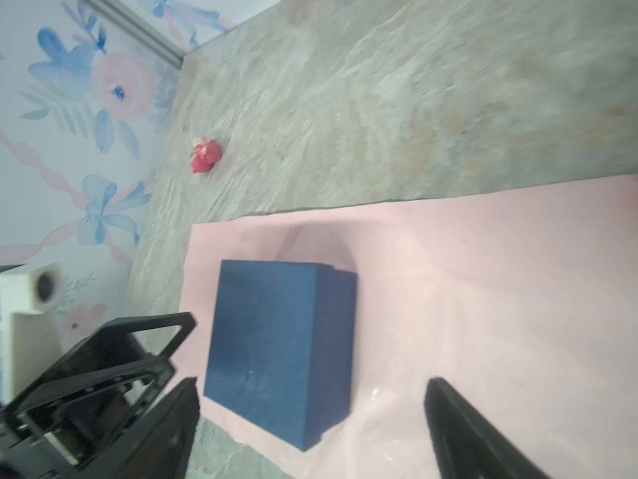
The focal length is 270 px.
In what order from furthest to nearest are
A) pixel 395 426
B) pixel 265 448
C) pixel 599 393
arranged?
pixel 265 448
pixel 395 426
pixel 599 393

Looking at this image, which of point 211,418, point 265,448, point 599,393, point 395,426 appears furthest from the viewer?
point 211,418

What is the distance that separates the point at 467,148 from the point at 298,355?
0.721 ft

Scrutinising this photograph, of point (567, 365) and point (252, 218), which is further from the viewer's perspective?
point (252, 218)

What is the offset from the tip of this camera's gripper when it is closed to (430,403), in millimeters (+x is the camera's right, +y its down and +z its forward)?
(41, 2, -2)

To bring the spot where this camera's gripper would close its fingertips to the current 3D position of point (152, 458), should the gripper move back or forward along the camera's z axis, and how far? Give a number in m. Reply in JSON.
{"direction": "back", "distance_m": 0.027}

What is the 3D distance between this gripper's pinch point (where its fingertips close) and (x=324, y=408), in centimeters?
14.7

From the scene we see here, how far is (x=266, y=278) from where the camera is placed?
9.72 inches

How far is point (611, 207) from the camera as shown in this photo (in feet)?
0.600

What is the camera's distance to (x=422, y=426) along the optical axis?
8.71 inches

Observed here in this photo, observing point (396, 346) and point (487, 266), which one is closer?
point (487, 266)

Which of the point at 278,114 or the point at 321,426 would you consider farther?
the point at 278,114

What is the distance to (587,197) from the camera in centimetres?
19.0

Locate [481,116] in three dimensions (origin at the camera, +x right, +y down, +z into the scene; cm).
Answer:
(14.2, -10.1, 23.8)

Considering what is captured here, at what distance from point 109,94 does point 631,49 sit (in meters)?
0.803

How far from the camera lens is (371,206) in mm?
283

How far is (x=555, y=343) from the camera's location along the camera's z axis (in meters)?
0.186

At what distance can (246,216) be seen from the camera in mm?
396

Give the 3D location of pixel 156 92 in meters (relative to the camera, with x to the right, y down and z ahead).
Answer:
(-0.400, -0.337, 0.651)

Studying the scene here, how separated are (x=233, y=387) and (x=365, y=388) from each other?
4.81 inches

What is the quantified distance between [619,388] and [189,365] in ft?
1.525

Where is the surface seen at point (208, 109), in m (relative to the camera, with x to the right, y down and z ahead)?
(-0.213, -0.236, 0.515)

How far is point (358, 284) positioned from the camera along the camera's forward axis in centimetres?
27.5

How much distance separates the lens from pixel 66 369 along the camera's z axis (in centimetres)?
19.8

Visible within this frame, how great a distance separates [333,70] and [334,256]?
0.226 m

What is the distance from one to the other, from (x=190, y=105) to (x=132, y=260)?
0.370 metres

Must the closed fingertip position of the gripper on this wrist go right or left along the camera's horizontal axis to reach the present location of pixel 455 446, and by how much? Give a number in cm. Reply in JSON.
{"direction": "right", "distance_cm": 4.2}
